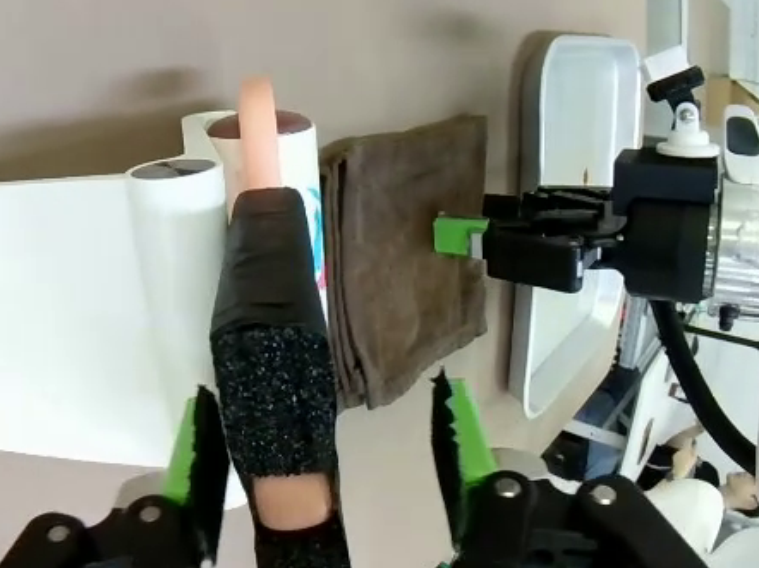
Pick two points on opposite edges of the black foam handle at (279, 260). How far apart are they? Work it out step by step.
Actual size ≈ 1.9 cm
Edge pixels: (224, 259), (313, 261)
Apparent size = √((313 - 224)² + (261 - 259)²) = 89 px
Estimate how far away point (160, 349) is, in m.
0.173
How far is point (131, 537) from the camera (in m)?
0.095
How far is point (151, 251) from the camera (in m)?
0.158
